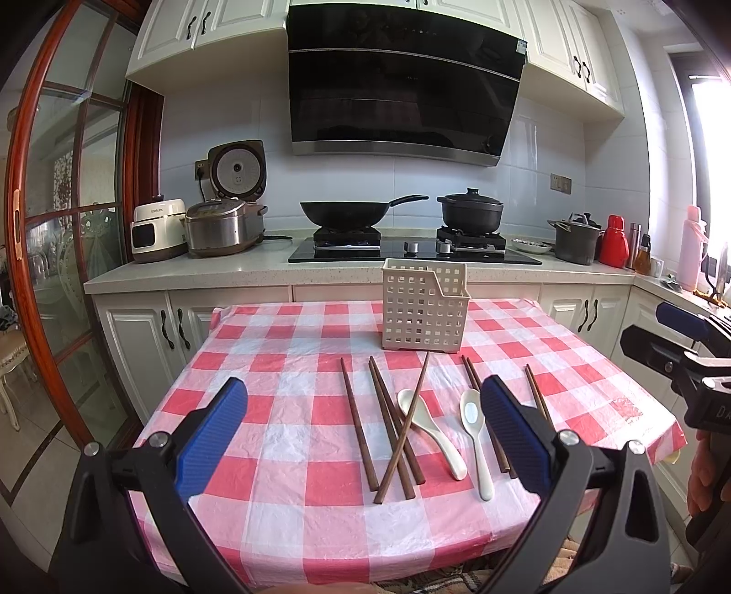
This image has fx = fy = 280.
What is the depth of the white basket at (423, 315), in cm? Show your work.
Physical size ~ 14.3 cm
Opposite edges: (382, 303), (467, 308)
Apparent size = sqrt((467 - 382)**2 + (308 - 303)**2) = 85 px
Distance = focal length * physical size / apparent size = 280 * 14.3 / 85 = 47.1 cm
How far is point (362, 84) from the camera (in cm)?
81.1
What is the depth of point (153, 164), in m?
0.97
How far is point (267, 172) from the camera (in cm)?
110.4
